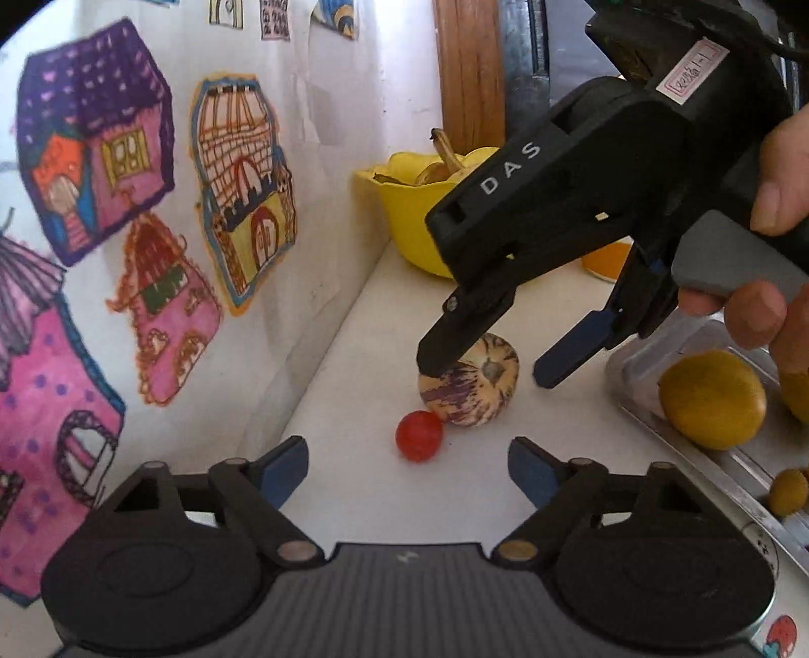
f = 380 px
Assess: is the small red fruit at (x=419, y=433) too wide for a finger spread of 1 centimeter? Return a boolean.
true
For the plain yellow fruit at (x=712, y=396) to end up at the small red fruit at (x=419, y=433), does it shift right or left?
left
